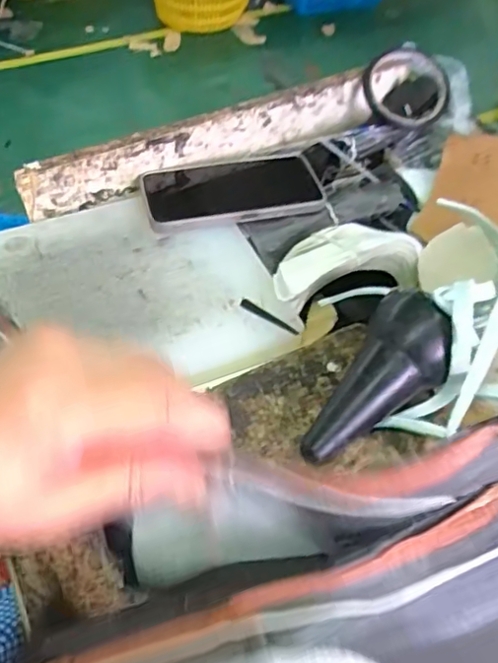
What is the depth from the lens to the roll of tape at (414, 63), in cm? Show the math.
Edge pixels: (362, 87), (449, 87)
Actual size parallel to the image plane ≈ 9.2 cm
Size in the image = 449 - 362 = 87 px
Focal length ≈ 570 px
Depth = focal length · actual size / size in the image = 570 · 9.2 / 87 = 60.3 cm
